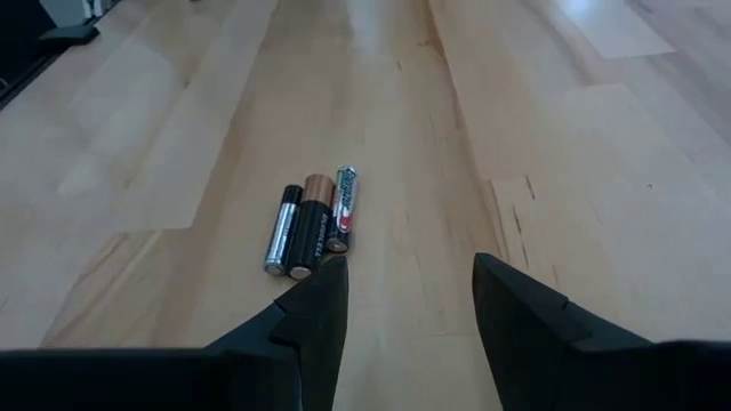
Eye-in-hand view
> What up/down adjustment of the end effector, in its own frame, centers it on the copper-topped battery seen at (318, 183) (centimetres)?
Up by 0.7 centimetres.
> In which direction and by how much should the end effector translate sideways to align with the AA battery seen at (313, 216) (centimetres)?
Left by 3.4 centimetres.
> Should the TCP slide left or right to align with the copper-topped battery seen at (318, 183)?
Left.
